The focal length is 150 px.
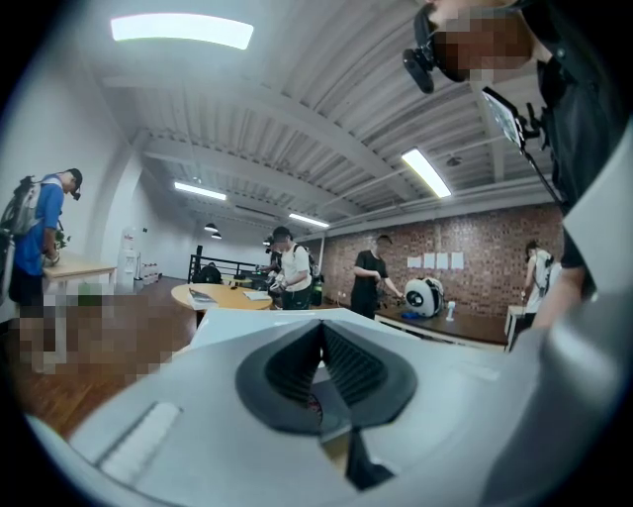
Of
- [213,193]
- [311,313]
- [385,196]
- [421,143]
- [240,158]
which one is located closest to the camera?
[311,313]

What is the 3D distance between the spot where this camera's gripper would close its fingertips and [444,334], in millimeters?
1295

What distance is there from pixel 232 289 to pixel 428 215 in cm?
376.2

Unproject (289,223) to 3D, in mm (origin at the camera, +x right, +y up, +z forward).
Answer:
(-1065, 885, 5237)

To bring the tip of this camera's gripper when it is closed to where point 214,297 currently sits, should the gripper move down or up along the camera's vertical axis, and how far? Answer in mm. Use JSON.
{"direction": "down", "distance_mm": 391}

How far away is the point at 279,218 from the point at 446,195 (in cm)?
464.1

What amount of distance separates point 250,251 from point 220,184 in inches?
93.67

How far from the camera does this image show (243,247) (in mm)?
4833

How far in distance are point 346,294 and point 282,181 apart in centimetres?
353.6

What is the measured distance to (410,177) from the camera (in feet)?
8.063

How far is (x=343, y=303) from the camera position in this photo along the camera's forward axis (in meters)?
4.384

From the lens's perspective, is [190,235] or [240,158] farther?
[190,235]

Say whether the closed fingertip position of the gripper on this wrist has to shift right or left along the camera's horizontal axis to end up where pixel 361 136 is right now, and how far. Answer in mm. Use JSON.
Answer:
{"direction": "right", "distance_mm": 585}

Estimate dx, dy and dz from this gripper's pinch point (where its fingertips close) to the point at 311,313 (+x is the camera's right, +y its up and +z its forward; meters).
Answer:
(-0.033, -0.149, 0.328)

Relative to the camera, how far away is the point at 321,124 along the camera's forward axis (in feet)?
4.920

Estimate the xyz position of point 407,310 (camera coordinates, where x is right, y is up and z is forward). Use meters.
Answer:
(1.015, -0.715, 1.489)

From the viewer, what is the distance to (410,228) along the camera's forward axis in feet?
10.122

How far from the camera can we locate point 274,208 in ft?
15.167

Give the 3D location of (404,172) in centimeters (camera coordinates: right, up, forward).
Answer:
(156.3, 138.6, 236.8)

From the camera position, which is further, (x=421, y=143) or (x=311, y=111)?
(x=421, y=143)

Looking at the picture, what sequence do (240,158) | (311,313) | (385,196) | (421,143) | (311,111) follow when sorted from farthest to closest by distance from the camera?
(385,196), (240,158), (421,143), (311,111), (311,313)

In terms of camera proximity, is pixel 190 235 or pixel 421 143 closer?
pixel 421 143

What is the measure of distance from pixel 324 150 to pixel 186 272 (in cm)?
564.0

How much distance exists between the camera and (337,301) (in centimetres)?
460.8

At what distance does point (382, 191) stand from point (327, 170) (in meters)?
1.383

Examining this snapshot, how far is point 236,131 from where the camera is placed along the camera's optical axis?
1760 mm

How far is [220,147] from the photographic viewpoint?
6.745 feet
